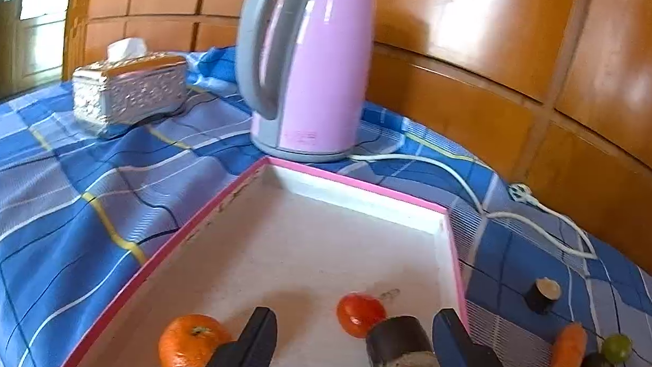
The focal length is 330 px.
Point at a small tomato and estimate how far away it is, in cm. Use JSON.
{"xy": [360, 314], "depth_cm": 18.7}
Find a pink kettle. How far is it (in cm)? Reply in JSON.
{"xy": [314, 63], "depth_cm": 33.2}
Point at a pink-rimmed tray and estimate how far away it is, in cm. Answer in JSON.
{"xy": [356, 189], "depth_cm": 31.4}
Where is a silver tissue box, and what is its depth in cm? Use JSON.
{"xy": [130, 93], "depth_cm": 35.2}
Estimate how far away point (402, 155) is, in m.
0.46
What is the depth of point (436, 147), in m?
0.52
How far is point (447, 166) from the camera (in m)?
0.49
